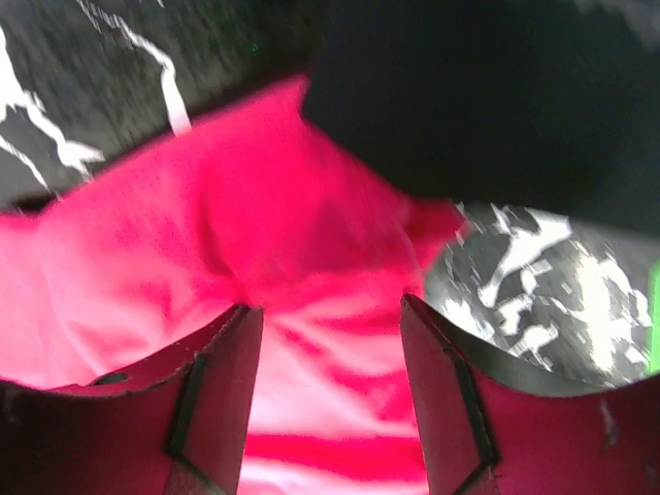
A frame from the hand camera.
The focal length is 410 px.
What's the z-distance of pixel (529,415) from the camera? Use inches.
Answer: 2.1 inches
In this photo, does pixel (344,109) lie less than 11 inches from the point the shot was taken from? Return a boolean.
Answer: True
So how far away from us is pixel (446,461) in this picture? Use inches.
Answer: 3.7 inches
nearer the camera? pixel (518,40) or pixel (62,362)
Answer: Pixel (518,40)
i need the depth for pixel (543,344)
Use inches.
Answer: 6.7 inches
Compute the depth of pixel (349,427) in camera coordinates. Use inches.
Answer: 7.2 inches
